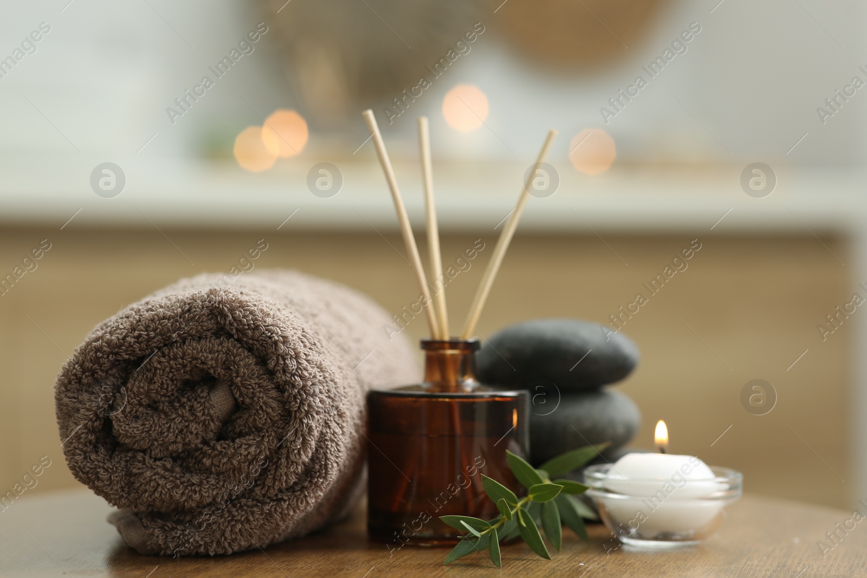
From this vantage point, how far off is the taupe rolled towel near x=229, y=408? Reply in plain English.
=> It's roughly 47.5 centimeters from the lens.
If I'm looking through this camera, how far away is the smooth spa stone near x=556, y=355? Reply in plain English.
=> Around 57.9 centimeters.
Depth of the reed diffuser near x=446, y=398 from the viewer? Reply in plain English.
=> Its depth is about 50.0 centimeters.
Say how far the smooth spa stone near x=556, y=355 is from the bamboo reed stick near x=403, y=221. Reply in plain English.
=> Roughly 10.6 centimeters.
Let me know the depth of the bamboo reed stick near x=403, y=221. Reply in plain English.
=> About 53.3 centimeters from the camera.
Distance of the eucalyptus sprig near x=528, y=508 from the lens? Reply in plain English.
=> 52.2 centimeters or so.
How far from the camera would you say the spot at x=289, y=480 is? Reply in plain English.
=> The camera is 47.3 centimeters from the spot at x=289, y=480.
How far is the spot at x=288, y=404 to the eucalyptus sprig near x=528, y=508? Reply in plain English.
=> Somewhere around 12.1 centimeters.
